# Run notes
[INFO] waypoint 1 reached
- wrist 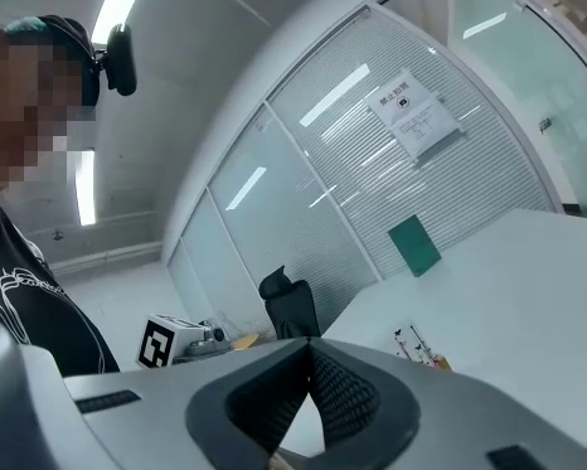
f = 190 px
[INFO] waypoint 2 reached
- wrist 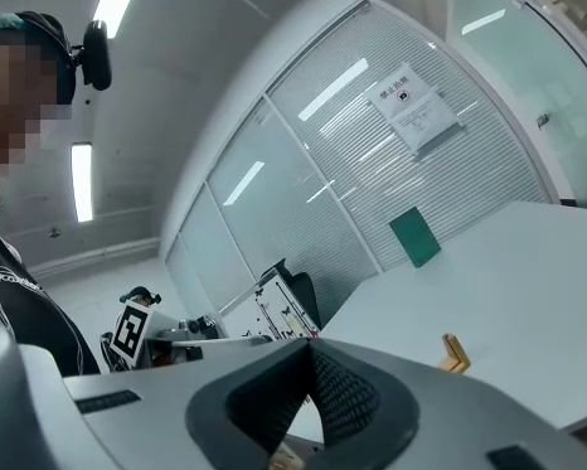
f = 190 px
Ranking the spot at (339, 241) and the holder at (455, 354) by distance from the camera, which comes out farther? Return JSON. {"answer": "spot at (339, 241)"}
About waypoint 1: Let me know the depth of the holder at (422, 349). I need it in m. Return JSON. {"answer_m": 0.22}
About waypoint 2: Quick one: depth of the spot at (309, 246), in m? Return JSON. {"answer_m": 1.45}
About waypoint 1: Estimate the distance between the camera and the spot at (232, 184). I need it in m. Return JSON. {"answer_m": 1.88}
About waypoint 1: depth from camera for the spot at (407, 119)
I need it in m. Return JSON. {"answer_m": 0.89}
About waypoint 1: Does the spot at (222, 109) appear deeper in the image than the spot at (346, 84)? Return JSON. {"answer": true}
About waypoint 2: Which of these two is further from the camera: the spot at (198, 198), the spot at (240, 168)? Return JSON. {"answer": "spot at (198, 198)"}
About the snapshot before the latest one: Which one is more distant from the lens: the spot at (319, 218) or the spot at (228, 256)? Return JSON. {"answer": "spot at (228, 256)"}
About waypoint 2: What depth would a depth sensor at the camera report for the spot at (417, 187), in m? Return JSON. {"answer_m": 0.95}
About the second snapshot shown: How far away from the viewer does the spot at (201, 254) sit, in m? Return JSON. {"answer_m": 2.44}
